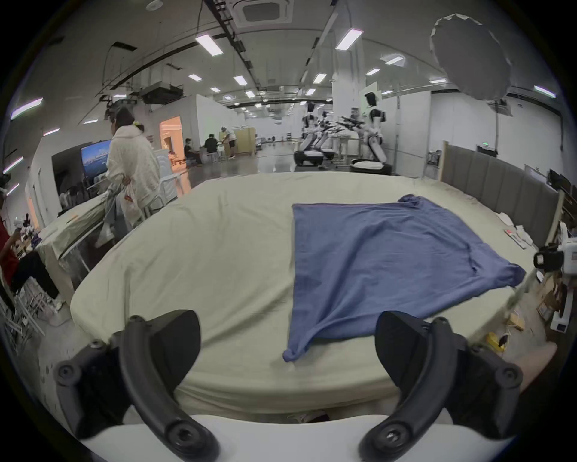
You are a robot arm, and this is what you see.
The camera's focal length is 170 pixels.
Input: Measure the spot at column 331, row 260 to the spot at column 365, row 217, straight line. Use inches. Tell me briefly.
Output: ~9.4 inches
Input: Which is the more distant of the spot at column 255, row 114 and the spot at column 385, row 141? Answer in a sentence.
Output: It's the spot at column 255, row 114.
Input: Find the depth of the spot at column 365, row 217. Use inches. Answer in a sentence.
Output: The depth is 19.1 inches.
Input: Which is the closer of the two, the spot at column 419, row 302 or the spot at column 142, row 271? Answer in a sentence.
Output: The spot at column 419, row 302 is the nearer one.
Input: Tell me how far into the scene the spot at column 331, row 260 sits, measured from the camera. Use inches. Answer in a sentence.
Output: It's about 12.7 inches away.
